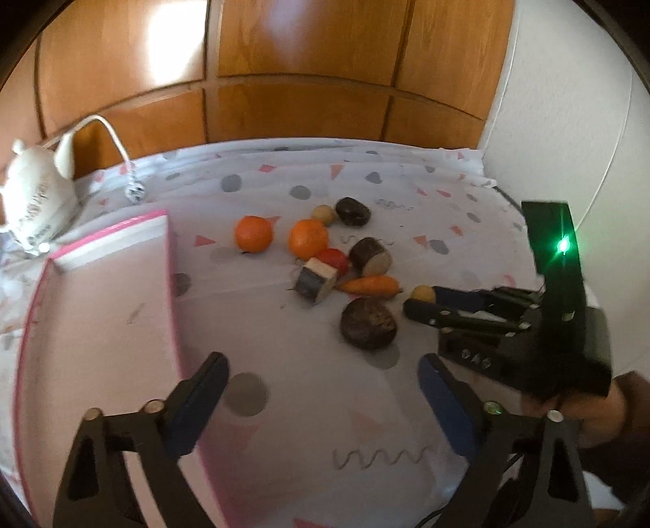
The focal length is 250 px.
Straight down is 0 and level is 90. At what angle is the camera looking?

47 deg

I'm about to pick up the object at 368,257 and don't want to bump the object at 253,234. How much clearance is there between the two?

3.0 in

